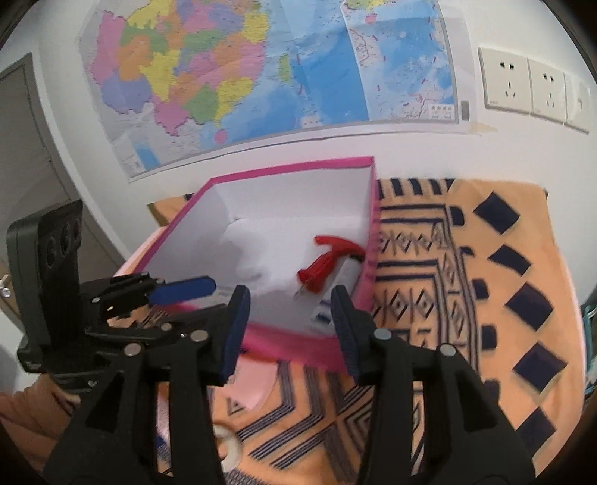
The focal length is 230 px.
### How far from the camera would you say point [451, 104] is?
The camera is 0.210m from point [451, 104].

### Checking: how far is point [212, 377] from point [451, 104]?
Best guess: 0.355m.

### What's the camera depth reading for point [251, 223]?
Close to 0.433m.

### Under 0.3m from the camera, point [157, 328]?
Yes

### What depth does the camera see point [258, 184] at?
It's 0.373m away.

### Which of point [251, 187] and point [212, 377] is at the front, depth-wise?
Pretty sure it's point [212, 377].

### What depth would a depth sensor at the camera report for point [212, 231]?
Depth: 0.410m.

